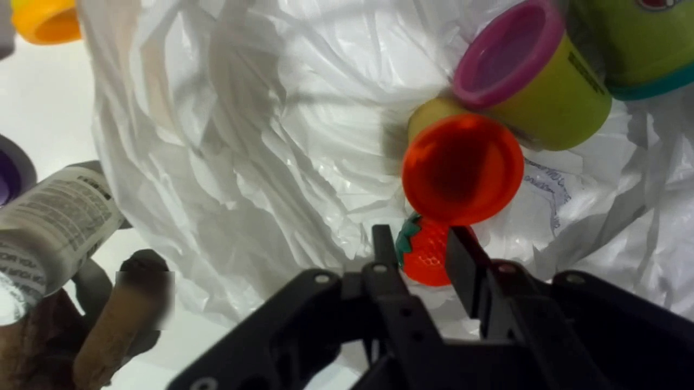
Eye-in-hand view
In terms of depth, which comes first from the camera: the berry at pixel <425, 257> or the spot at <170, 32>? That would be the spot at <170, 32>.
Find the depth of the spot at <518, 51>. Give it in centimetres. 16 centimetres, roughly.
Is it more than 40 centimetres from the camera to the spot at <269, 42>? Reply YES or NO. NO.
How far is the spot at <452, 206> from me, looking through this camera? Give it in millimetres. It's about 177 millimetres away.
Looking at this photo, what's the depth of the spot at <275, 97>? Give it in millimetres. Close to 203 millimetres.
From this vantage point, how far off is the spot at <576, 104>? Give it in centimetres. Somewhere near 17 centimetres.
